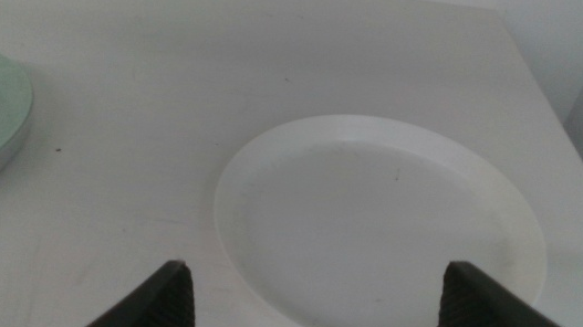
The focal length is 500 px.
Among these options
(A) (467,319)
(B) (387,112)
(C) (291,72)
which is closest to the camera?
(A) (467,319)

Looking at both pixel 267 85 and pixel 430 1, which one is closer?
pixel 267 85

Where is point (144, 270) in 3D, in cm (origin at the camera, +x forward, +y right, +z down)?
(26.7, -7.8, 5.7)

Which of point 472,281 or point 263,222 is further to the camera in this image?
point 263,222

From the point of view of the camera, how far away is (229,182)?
1.016ft

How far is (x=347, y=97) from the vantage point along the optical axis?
42.0 centimetres

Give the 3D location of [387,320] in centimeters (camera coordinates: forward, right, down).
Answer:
(25.4, 4.9, 8.0)

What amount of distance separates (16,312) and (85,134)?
0.465 ft

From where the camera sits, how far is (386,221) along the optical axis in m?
0.307

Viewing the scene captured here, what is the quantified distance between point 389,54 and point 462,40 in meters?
0.097

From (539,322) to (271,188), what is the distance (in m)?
0.239

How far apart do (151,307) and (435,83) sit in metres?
0.407

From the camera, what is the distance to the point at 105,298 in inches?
9.94

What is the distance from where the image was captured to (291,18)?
531 mm

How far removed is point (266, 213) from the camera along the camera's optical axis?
0.994 feet

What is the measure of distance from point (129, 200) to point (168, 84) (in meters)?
0.136

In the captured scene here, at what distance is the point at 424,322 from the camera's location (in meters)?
0.255

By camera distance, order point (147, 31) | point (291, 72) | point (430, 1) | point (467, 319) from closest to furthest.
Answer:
point (467, 319), point (291, 72), point (147, 31), point (430, 1)

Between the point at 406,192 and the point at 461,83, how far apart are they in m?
0.178

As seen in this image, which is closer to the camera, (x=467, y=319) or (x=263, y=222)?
(x=467, y=319)

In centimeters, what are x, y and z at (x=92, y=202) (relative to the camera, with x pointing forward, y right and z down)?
(30.2, -11.9, 2.3)

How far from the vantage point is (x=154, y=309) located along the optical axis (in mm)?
90

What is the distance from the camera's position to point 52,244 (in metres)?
0.276
